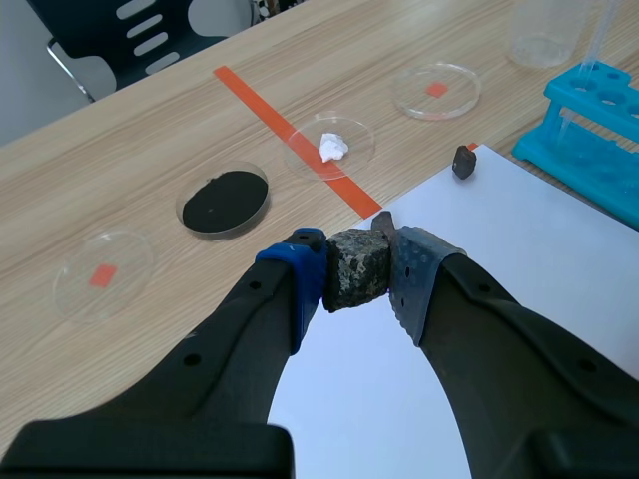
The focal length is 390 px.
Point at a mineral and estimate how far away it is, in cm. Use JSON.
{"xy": [357, 270], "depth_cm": 13.8}
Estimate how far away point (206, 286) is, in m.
0.321
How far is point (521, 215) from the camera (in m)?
0.315
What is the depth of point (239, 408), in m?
0.084
